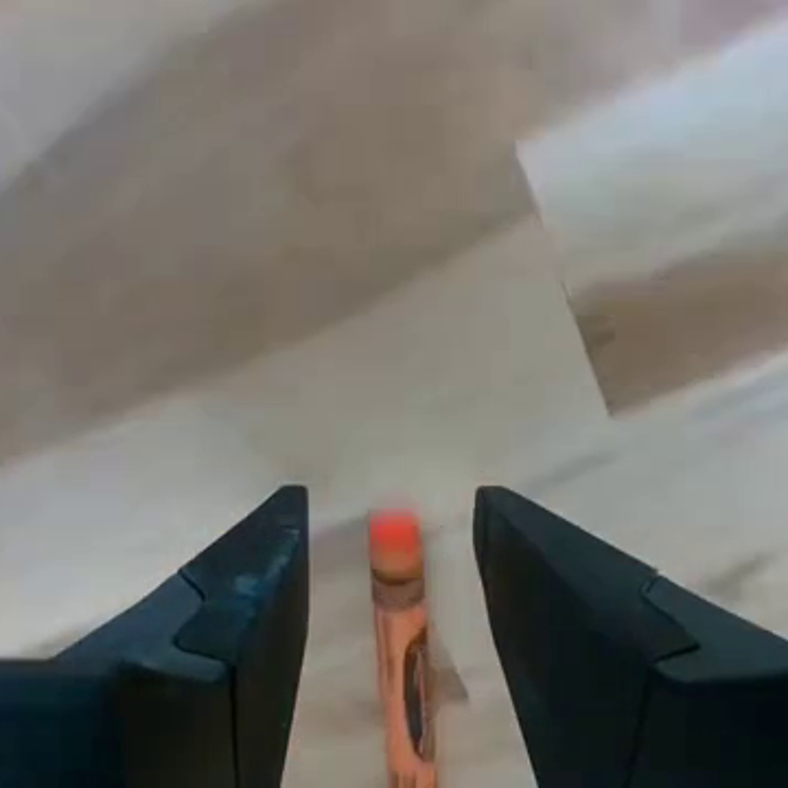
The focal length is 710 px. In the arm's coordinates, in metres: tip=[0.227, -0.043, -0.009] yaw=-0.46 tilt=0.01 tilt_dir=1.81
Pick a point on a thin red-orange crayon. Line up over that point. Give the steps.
Thin red-orange crayon: at (399, 655)
Where the gripper would land: (402, 507)
Error right in the image ≈ 0.000 m
Error up in the image ≈ -0.027 m
Image right, in the arm's axes = (cos(yaw), sin(yaw)) = (cos(-0.46), sin(-0.46)) = (0.896, -0.444)
Image up, in the arm's axes = (-sin(yaw), cos(yaw)) = (0.444, 0.896)
Move = error right × image right + error up × image up = 0.000 × (0.896, -0.444) + (-0.027) × (0.444, 0.896) = (-0.012, -0.024) m
Target = tip + move = (0.227, -0.043) + (-0.012, -0.024) = (0.215, -0.067) m
Length of the move = √((-0.012)² + (-0.024)²) = 0.027 m
Lined up already (within 0.02 m)? 0.027 ≥ 0.02, so no
